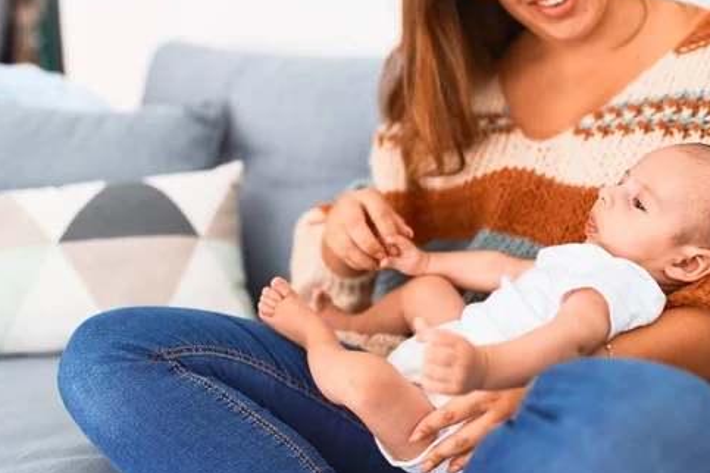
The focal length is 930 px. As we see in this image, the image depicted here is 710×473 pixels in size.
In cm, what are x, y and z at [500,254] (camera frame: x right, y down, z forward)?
(20, 3, 128)

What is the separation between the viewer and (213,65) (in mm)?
2035

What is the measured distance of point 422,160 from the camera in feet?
4.87

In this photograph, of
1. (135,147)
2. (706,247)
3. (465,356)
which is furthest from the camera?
(135,147)

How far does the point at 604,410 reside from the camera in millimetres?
724

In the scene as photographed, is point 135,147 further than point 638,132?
Yes

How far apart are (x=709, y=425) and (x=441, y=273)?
2.10ft

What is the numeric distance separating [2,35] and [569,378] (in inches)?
103

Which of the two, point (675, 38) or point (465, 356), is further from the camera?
point (675, 38)

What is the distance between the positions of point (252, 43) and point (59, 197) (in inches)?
31.4

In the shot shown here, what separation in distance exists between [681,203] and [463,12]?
24.7 inches

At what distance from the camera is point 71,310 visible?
164cm

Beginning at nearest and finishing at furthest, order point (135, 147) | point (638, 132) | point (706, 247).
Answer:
point (706, 247), point (638, 132), point (135, 147)

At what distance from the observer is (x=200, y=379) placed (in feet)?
3.57

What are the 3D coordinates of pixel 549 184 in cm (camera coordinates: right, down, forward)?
(28, -8, 135)

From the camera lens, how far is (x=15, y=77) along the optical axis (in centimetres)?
208

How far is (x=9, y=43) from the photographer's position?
117 inches

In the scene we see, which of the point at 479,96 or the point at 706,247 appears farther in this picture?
the point at 479,96

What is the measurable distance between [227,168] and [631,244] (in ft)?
3.07

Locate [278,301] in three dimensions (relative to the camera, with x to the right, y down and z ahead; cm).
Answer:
(-10, 9, 123)

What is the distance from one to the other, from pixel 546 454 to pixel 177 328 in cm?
56

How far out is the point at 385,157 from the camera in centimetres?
154

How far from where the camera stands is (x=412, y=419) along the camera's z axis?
1.01m
